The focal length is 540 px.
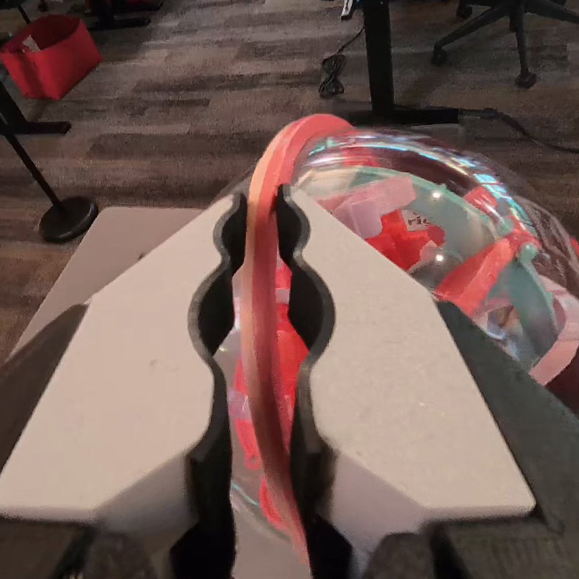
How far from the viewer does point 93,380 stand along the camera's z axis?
0.260 ft

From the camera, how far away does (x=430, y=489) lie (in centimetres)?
6.8

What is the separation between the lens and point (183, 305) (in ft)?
0.307

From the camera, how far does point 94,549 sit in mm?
60

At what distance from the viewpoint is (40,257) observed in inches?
81.89

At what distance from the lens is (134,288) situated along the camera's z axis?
0.097m

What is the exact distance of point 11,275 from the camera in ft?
6.708

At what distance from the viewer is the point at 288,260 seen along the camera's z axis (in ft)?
0.410

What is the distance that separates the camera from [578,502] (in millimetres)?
68
